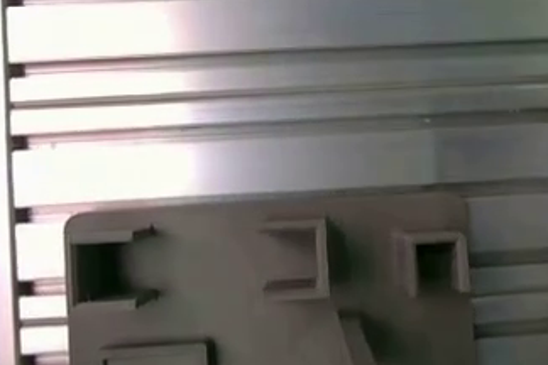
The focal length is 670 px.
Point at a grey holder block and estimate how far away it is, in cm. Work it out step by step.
Position in the image: (430, 257)
Edges: (398, 265), (467, 260)
Apparent size = sqrt((467 - 398)^2 + (265 - 260)^2) = 69 px
Real size: about 3.4 cm
Distance = focal length * real size / apparent size = 670 * 3.4 / 69 = 33.0 cm
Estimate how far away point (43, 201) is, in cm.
36.3
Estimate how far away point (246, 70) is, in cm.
37.1
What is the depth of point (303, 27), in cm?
37.3
